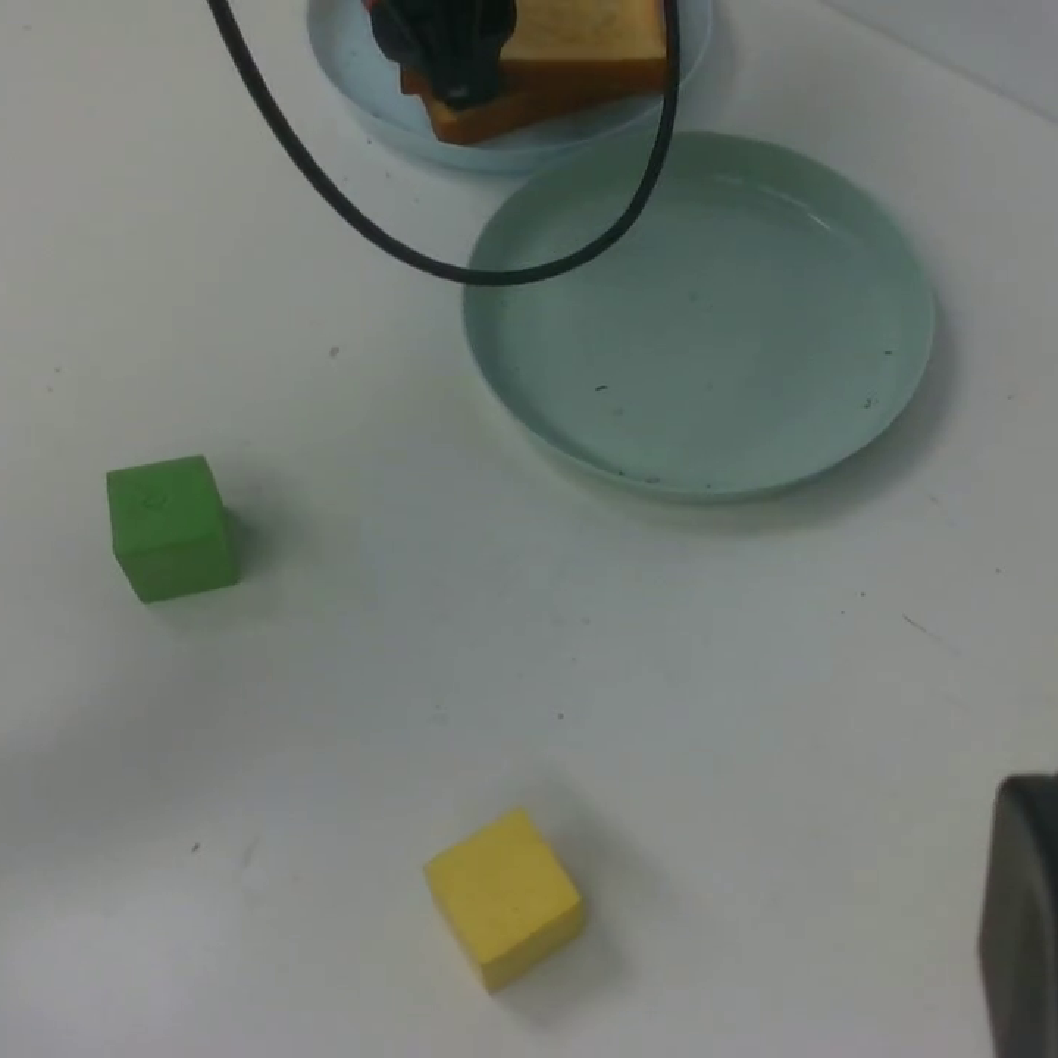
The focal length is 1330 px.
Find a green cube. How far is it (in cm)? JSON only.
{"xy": [172, 545], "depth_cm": 45.3}
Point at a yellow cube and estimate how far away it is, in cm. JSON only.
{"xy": [506, 894], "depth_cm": 39.2}
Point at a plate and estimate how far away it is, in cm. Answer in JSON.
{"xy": [701, 365], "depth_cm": 53.3}
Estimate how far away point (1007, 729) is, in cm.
45.7
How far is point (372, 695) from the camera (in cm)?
46.1
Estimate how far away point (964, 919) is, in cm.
42.3
